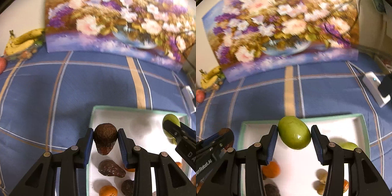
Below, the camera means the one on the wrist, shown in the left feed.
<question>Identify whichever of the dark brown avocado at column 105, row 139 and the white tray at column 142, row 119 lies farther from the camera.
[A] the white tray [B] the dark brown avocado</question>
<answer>[A] the white tray</answer>
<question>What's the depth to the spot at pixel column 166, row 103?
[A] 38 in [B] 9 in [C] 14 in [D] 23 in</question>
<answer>[B] 9 in</answer>
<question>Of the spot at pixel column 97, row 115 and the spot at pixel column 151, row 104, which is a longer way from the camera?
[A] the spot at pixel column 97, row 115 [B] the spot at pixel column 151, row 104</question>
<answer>[B] the spot at pixel column 151, row 104</answer>
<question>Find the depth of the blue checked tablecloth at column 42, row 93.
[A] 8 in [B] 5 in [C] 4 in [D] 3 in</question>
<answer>[A] 8 in</answer>
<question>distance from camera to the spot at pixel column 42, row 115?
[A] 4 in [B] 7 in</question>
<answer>[B] 7 in</answer>
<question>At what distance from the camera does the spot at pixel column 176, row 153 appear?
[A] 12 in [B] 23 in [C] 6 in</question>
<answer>[C] 6 in</answer>
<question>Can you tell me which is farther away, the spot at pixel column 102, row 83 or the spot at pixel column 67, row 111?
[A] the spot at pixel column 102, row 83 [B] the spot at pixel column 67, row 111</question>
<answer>[A] the spot at pixel column 102, row 83</answer>
